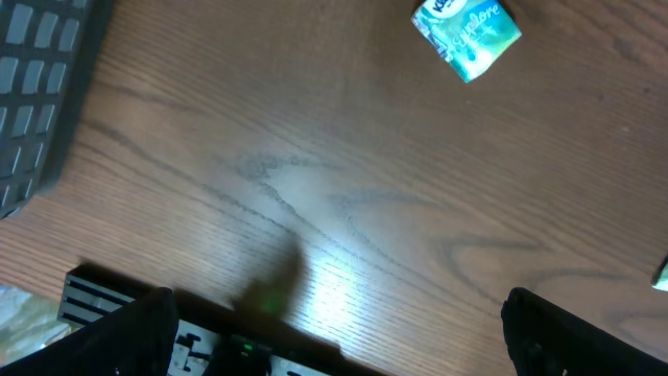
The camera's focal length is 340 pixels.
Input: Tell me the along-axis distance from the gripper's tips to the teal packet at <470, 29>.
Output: 22.7 centimeters.
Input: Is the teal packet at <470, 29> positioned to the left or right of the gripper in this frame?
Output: Right.
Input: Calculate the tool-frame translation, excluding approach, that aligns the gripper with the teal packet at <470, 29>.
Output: 10.8 centimeters to the right, 6.8 centimeters up.
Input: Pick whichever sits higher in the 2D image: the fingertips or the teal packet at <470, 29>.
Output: The teal packet at <470, 29>.
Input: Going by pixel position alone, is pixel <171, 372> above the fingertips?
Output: No.
